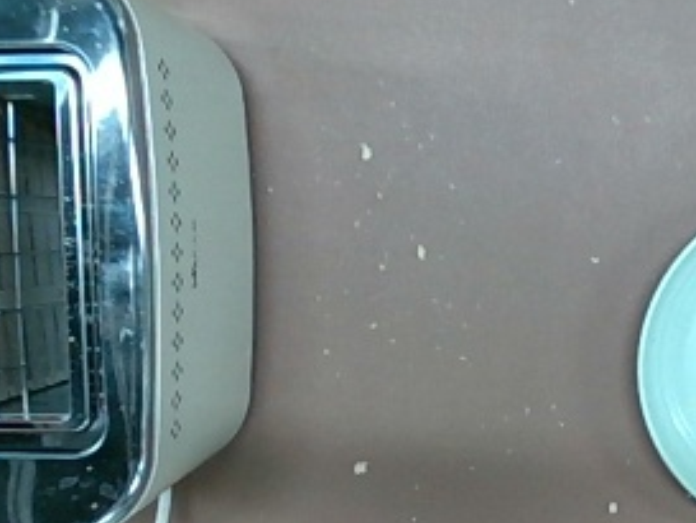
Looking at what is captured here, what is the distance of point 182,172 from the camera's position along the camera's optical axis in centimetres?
45.5

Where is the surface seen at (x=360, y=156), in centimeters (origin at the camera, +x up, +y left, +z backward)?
(5.9, -0.9, -57.7)

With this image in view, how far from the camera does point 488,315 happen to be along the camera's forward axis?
56.8 centimetres

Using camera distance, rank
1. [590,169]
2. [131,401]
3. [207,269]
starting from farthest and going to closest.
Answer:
[590,169] > [207,269] > [131,401]

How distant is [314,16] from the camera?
1.900 ft

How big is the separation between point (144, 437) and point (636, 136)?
31.6 centimetres

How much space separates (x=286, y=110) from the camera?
22.96 inches

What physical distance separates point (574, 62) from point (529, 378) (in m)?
0.182

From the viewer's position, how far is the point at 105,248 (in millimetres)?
412

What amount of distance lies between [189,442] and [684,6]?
13.97 inches

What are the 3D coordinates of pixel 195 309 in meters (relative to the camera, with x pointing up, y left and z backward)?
(-0.023, 0.070, -0.470)

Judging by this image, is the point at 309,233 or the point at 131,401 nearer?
the point at 131,401

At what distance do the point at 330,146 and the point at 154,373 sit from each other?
20.7cm

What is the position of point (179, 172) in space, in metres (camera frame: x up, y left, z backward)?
(0.038, 0.073, -0.451)

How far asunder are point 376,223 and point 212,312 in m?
0.123

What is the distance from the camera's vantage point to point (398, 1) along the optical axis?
571 millimetres

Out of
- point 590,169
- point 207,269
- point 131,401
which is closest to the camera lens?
point 131,401

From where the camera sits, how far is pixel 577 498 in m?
0.563

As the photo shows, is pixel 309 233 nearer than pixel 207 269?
No

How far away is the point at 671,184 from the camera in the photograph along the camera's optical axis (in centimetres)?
54.9

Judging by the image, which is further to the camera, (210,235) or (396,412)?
(396,412)

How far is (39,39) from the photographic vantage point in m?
0.411

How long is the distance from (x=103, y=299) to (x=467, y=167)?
0.238m
